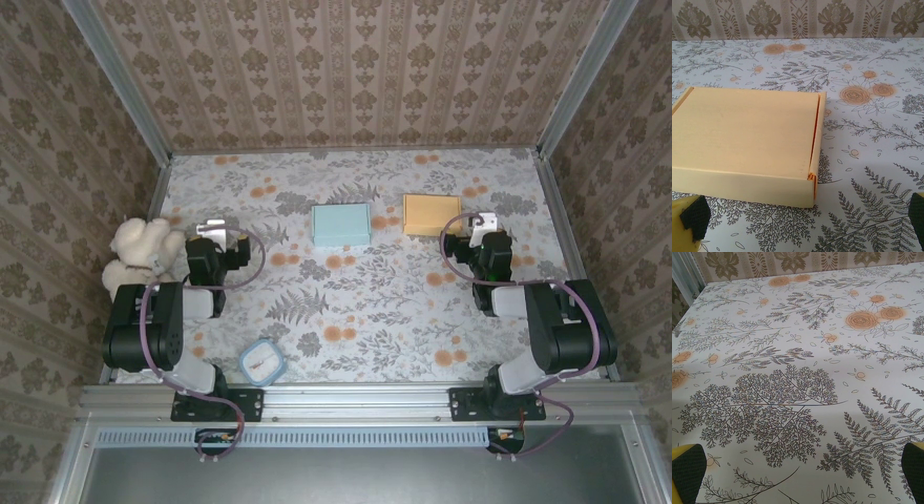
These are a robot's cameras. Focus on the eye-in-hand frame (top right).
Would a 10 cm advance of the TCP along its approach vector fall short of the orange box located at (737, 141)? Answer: No
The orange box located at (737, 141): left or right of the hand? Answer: Left
